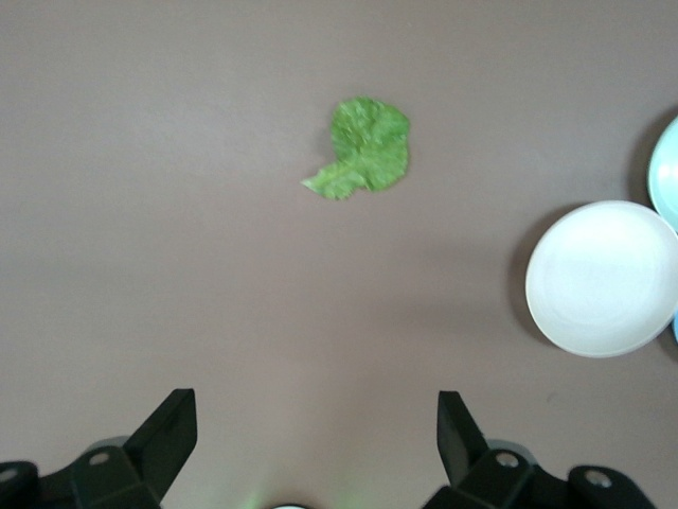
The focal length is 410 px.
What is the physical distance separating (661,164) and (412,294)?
0.39m

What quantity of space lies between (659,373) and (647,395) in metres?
0.04

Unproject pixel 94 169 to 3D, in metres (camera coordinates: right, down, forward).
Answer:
(-0.362, -0.132, 0.596)

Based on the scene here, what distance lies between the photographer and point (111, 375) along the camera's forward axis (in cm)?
64.5

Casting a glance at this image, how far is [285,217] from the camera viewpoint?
23.68 inches

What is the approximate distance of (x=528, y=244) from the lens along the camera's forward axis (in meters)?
0.60

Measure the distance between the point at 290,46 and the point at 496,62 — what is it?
11.21 inches

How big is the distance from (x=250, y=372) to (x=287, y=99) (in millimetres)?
412

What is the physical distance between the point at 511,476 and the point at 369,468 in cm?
62.8

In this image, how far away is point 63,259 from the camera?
0.62 metres

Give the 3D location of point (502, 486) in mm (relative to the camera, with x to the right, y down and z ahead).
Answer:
(37, 53, 94)

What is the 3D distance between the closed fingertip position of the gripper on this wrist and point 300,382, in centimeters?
49.5

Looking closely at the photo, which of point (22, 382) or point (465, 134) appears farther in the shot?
point (22, 382)

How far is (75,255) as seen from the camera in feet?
2.02

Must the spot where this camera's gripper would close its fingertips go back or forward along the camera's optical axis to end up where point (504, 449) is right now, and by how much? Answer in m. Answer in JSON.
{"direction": "back", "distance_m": 0.057}

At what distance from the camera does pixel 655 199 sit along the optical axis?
1.873 ft

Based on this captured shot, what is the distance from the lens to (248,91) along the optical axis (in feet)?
1.89

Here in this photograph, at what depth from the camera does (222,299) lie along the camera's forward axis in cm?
62.2

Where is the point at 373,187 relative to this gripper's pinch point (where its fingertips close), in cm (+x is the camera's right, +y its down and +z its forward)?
(5.5, -16.5, 42.3)

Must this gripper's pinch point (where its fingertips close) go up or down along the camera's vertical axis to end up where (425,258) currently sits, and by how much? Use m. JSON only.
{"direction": "up", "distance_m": 0.064}

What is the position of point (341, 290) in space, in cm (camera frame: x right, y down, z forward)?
(-0.1, 4.6, 61.5)

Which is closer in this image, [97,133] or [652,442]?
[97,133]

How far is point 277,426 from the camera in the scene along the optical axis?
651 millimetres

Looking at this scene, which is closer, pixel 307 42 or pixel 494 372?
pixel 307 42

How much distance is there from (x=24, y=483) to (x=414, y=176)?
0.55 m
